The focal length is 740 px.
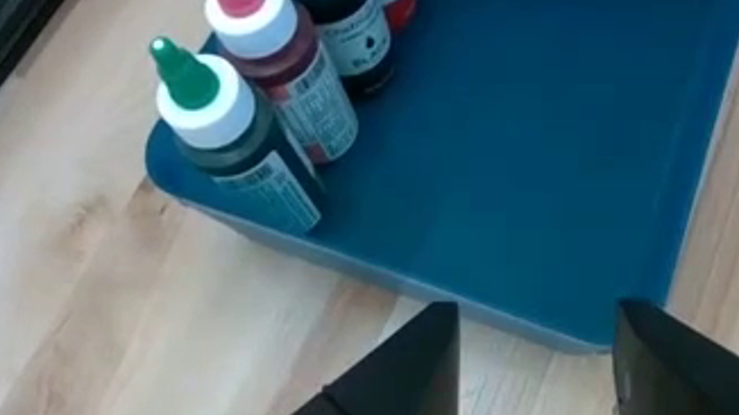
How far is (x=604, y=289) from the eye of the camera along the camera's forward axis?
0.28 metres

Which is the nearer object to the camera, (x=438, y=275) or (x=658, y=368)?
(x=658, y=368)

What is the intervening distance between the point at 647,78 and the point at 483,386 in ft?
0.50

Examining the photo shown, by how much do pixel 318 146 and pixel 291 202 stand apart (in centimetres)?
3.3

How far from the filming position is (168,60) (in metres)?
0.23

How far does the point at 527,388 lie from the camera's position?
10.94 inches

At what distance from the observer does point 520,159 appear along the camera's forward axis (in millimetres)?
313

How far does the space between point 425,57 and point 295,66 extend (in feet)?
0.31

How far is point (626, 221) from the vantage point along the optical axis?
293 mm

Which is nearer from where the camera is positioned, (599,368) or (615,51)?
(599,368)

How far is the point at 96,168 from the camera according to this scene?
355 millimetres

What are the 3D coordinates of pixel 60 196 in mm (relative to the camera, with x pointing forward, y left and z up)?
(353, 138, 5)

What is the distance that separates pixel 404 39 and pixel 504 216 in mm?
101

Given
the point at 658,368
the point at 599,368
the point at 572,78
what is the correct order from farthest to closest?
the point at 572,78 → the point at 599,368 → the point at 658,368

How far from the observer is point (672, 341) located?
0.276 ft

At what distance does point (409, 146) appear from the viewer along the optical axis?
326mm

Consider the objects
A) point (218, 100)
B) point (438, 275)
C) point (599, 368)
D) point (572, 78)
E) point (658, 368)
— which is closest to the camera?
point (658, 368)

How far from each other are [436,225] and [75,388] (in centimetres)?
16.1

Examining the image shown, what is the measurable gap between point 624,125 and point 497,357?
0.11 meters

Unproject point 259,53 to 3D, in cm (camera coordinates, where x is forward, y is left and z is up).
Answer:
(25.2, 3.5, 5.1)

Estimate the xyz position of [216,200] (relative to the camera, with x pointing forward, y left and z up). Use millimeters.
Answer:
(270, 53, 2)

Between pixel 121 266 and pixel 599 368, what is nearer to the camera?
pixel 599 368

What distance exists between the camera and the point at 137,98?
0.36 m
